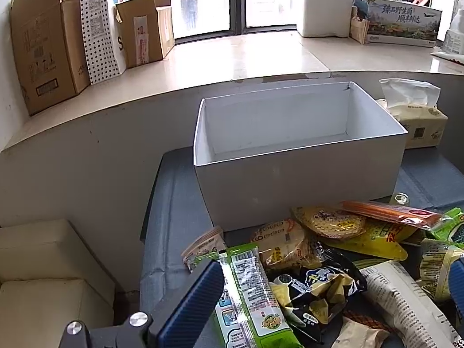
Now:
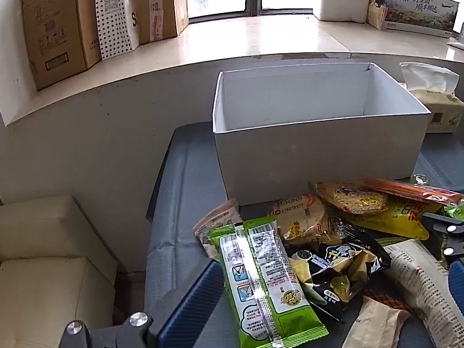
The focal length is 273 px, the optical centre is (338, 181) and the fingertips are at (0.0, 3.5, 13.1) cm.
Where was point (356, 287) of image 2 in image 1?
[334, 309]
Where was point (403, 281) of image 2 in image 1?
[381, 302]
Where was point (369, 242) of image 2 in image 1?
[347, 265]
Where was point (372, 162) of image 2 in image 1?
[352, 183]
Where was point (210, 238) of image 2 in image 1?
[196, 265]
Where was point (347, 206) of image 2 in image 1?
[324, 232]
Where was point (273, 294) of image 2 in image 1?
[255, 318]
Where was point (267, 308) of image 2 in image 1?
[249, 332]
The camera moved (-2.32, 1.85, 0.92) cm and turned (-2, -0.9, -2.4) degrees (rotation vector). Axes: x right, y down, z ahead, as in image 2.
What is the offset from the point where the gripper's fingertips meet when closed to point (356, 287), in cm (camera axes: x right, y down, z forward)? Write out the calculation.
Same point in image 1: (334, 309)
Lens distortion: large, but it mostly cancels out here
With the camera's turn undone = (334, 309) rotated by (2, 0.9, 2.4) degrees = (333, 297)
Shift in x = 333 - 356 = -23 px
Pixels from centre = 333 - 338 = -5 px
Depth = (focal length * move right - pixels from centre * move ahead) / shift = (273 * (-2.32) - (-5) * 0.92) / (-23) = (-633.36 - (-4.6)) / (-23) = -628.76 / (-23) = 27.3 cm
Right of the camera ≈ 1.8 cm
Down from the camera ≈ 11.2 cm
Offset = (right, down, depth) - fingertips = (1.8, 11.2, 27.3) - (0.0, 3.5, 13.1) = (1.8, 7.7, 14.2) cm
If I closed now, would that point be between the fingertips? no
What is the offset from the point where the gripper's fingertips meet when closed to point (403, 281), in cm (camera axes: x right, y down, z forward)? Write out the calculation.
Same point in image 1: (381, 302)
Lens distortion: too large to triangulate
Depth ≈ 26.4 cm
Right of the camera ≈ 6.7 cm
Down from the camera ≈ 10.4 cm
Offset = (right, down, depth) - fingertips = (6.7, 10.4, 26.4) - (0.0, 3.5, 13.1) = (6.7, 6.9, 13.3) cm
If I closed now, would that point be between the fingertips? no
